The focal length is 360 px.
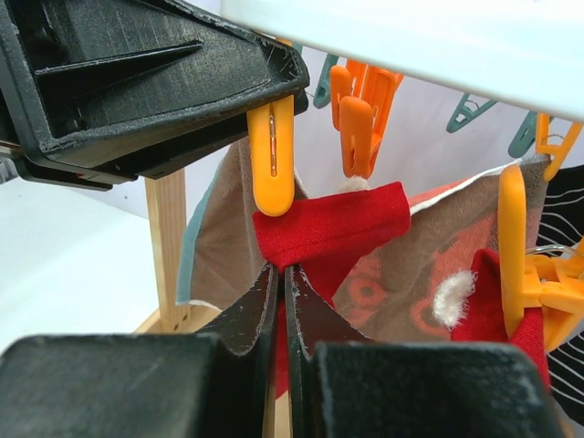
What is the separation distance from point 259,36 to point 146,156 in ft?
0.22

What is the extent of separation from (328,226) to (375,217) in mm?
22

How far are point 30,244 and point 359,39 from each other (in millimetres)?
769

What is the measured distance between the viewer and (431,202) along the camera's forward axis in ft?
0.86

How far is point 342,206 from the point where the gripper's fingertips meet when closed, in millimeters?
37

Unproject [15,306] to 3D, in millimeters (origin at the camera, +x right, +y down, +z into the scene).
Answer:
(-431, 131, 550)

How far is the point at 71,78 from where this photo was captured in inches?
4.22

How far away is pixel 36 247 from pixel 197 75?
706 millimetres

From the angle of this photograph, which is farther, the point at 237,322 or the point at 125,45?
the point at 125,45

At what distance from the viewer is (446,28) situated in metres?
0.08

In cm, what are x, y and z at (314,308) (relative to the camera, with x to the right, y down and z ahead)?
(0.6, 2.3, 9.4)

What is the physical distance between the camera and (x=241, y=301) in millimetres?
99

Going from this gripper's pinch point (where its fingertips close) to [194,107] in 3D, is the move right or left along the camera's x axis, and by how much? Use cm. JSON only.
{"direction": "left", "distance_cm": 2.7}

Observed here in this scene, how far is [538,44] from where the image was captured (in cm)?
6.9

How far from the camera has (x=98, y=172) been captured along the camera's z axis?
131 mm

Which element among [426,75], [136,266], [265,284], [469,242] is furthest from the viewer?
[136,266]

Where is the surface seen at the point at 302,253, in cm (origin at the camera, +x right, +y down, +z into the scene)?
(0.4, 1.2, 13.9)

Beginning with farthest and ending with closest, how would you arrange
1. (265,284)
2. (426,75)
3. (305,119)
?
(305,119)
(265,284)
(426,75)

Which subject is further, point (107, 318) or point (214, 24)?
point (107, 318)

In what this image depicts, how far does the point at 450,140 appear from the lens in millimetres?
461

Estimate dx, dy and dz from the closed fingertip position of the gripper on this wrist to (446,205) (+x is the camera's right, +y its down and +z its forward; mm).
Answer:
(123, -33, 127)

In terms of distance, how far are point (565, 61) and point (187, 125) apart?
0.10 meters

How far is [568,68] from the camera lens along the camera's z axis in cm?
6.8

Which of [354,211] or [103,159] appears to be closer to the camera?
[103,159]

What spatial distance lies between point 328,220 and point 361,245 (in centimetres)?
2.0

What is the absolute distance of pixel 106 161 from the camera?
0.402ft

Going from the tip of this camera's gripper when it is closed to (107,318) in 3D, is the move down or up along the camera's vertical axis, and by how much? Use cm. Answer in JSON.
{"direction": "down", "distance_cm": 13.0}
